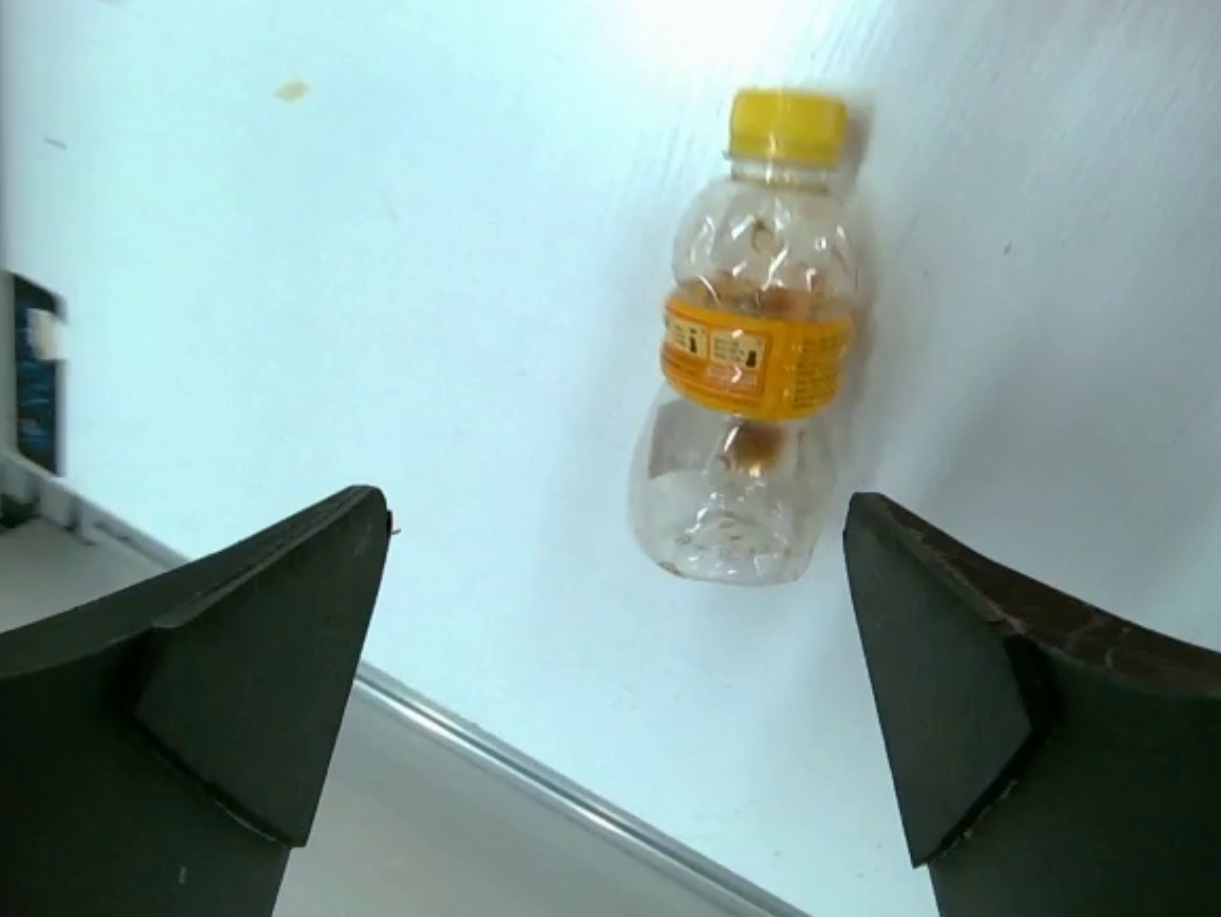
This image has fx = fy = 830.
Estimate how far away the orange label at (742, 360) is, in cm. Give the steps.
True span ≈ 5.2 cm
Edges: (662, 351), (841, 373)
Span in the image = √((841 - 662)² + (373 - 351)²) = 180 px
Distance from the camera = focal length · true span / span in the image = 830 · 5.2 / 180 = 24.0 cm
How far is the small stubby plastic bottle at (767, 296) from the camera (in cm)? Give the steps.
True span ≈ 14.5 cm
Edges: (713, 580), (807, 94)
Span in the image = √((807 - 713)² + (580 - 94)²) = 495 px
Distance from the camera = focal length · true span / span in the image = 830 · 14.5 / 495 = 24.3 cm
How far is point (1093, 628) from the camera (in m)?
0.084
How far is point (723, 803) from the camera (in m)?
0.368
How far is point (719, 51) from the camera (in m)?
0.253
